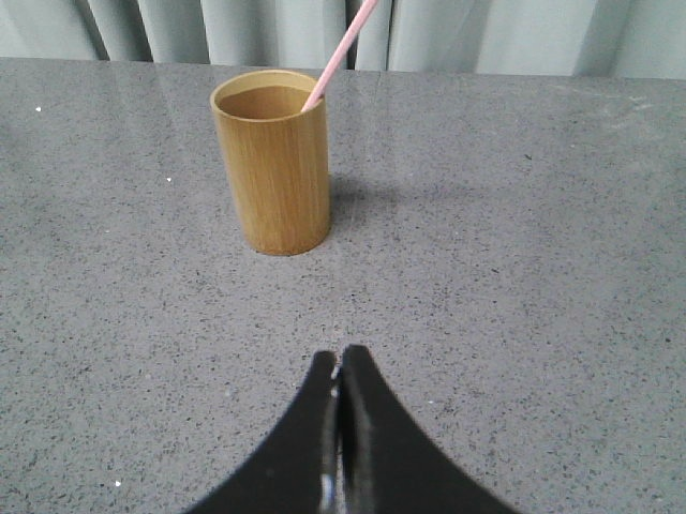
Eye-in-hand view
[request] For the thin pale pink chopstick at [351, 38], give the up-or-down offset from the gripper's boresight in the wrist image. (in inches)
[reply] up: 3.0
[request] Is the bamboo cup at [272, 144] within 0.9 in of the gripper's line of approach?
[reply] No
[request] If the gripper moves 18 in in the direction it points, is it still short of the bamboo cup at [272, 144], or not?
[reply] No
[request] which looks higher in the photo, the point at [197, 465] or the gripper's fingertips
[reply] The gripper's fingertips
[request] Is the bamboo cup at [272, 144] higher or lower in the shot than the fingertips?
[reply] Higher
